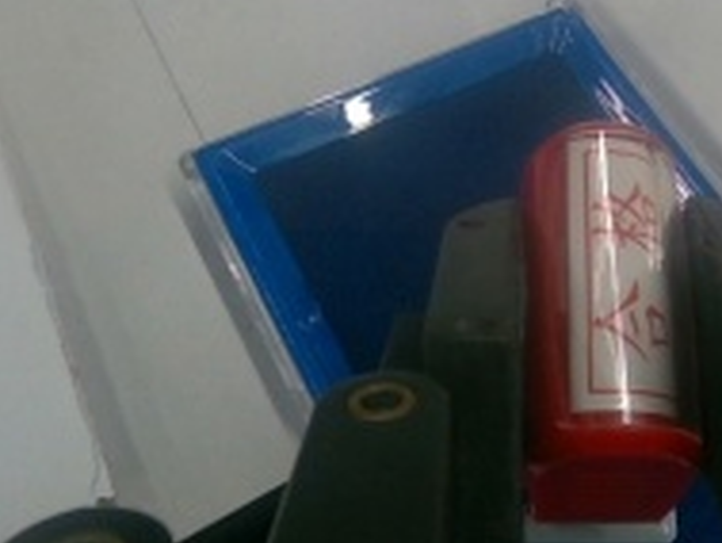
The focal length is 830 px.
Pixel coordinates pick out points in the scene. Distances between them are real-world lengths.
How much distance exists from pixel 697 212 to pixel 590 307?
0.018 metres

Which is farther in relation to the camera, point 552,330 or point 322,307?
point 322,307

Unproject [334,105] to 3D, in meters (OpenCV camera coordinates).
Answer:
(-0.004, -0.031, 0.158)

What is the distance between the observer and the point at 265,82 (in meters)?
0.182

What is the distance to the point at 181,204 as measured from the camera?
17.0 centimetres

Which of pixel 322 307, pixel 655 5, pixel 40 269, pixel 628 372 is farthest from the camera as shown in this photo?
pixel 655 5

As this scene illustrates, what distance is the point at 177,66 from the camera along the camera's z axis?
0.608 ft

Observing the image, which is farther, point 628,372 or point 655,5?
point 655,5

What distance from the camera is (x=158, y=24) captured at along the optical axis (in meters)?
0.190

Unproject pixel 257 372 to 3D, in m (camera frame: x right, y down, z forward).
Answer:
(-0.017, 0.018, 0.154)

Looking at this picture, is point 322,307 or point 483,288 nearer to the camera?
point 483,288

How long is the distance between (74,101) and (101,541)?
0.440 ft

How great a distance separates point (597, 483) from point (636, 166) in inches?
1.45

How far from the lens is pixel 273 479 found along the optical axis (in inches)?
5.77

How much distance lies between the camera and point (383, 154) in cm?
15.4

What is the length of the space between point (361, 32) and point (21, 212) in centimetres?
7.7

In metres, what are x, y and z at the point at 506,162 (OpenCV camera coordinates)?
(0.027, -0.020, 0.153)

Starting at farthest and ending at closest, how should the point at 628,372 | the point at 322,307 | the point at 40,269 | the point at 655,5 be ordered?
the point at 655,5
the point at 40,269
the point at 322,307
the point at 628,372

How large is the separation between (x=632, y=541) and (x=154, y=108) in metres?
0.126

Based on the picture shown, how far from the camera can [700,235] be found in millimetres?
88

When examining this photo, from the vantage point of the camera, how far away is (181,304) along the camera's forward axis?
0.530 feet

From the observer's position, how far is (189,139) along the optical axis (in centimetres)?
17.7

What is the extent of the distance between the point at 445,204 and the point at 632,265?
63 millimetres
